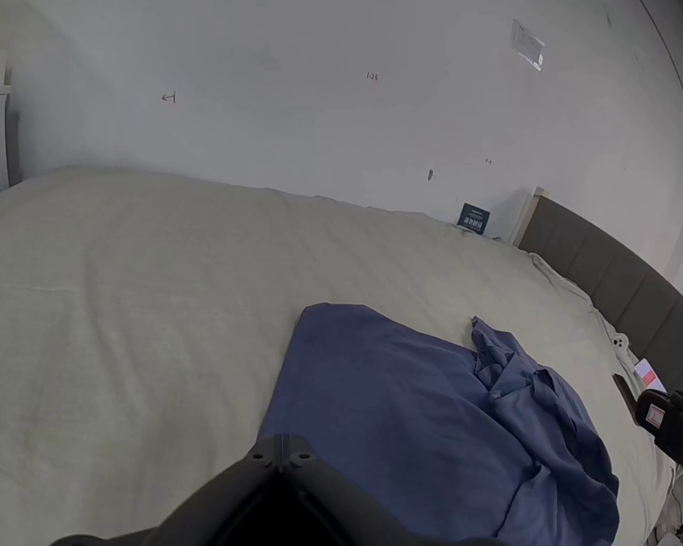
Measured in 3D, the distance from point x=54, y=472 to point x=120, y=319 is 17.4 cm.
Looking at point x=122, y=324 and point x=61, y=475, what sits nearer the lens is point x=61, y=475.
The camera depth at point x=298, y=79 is 83.9 cm.
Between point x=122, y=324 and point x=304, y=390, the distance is 19.8 cm.
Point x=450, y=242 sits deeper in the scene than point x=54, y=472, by 81.8 cm.
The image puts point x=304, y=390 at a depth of 25.5 cm.
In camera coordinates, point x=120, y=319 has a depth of 24.5 cm.
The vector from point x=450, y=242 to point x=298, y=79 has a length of 70.5 cm.
